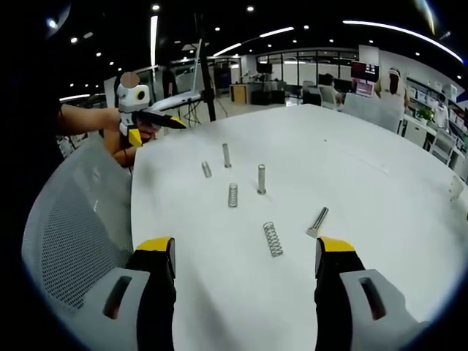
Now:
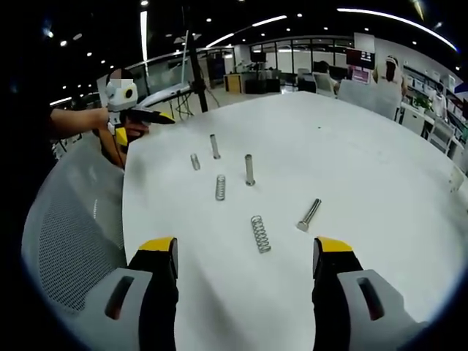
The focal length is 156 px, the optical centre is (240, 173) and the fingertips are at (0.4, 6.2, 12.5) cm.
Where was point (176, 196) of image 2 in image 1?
[188, 202]
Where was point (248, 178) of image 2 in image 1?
[260, 186]
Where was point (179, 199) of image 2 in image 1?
[191, 205]
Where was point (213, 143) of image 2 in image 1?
[225, 152]
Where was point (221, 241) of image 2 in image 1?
[234, 246]
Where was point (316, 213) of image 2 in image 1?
[324, 221]
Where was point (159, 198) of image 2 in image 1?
[170, 203]
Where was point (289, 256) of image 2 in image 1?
[299, 260]
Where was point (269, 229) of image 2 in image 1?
[280, 235]
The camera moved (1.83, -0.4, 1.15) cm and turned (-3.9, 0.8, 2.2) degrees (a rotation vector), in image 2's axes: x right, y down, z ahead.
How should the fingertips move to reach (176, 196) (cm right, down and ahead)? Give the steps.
Same point in image 1: (188, 202)
Lens distortion: too large to triangulate
Depth by eye ≈ 27.2 cm
Right of the camera ≈ -11.9 cm
Down from the camera ≈ 4.3 cm
From the fingertips = (right, down, depth) - fingertips = (-11.9, 4.3, 27.2) - (0.4, 6.2, 12.5) = (-12.3, -1.9, 14.7) cm
Between the fingers? no
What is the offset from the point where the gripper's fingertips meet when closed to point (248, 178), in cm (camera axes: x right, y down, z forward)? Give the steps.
Same point in image 1: (260, 186)
Lens distortion: small
Corrected for the turn = (260, 186) rotated by (3.9, -0.8, -2.2) degrees = (258, 175)
Disparity in x = 258 - 248 = 10 px
Pixels from centre = 258 - 240 = 18 px
Depth = (focal length * move right - pixels from centre * move ahead) / disparity = (156 * 1.83 - 18 * 1.15) / 10 = (285.48 - 20.7) / 10 = 264.78 / 10 = 26.5 cm
Right of the camera ≈ 1.5 cm
Down from the camera ≈ 0.8 cm
From the fingertips = (right, down, depth) - fingertips = (1.5, 0.8, 26.5) - (0.4, 6.2, 12.5) = (1.1, -5.4, 14.0) cm
Between the fingers? no
